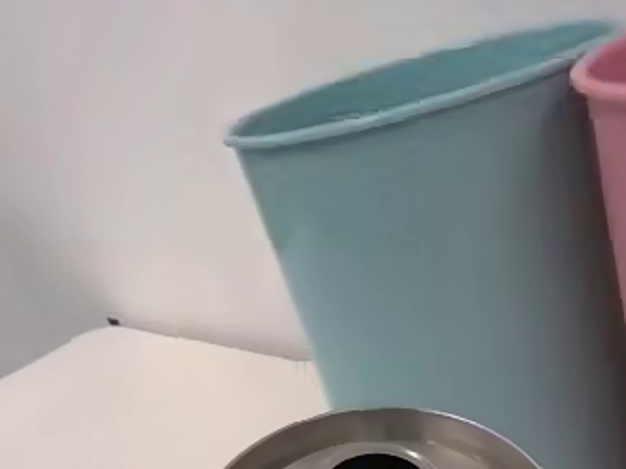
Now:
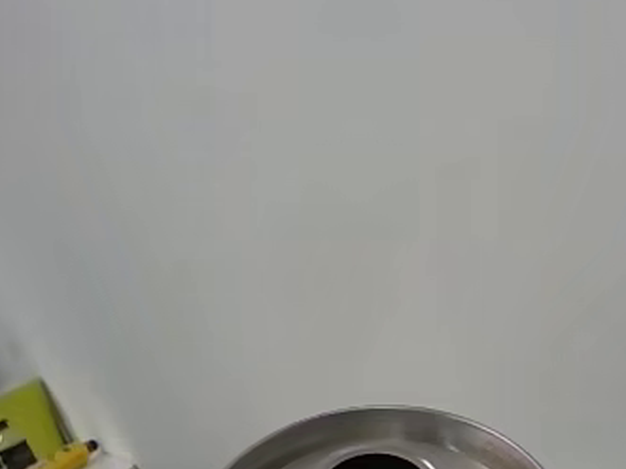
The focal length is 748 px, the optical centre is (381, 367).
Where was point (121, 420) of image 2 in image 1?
out of view
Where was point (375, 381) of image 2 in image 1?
out of view
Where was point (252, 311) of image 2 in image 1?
out of view
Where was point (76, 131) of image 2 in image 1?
out of view
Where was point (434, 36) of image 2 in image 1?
out of view
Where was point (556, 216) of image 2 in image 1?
out of view
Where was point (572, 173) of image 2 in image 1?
out of view
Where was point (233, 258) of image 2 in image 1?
out of view
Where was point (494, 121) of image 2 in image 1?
out of view
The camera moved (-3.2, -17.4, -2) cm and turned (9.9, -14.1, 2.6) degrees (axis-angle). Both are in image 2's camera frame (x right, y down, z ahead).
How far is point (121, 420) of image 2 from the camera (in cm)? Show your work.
In image 1: out of view, so can't triangulate
Depth ≈ 142.1 cm
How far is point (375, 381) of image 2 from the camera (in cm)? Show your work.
In image 1: out of view, so can't triangulate
Depth ≈ 60.1 cm
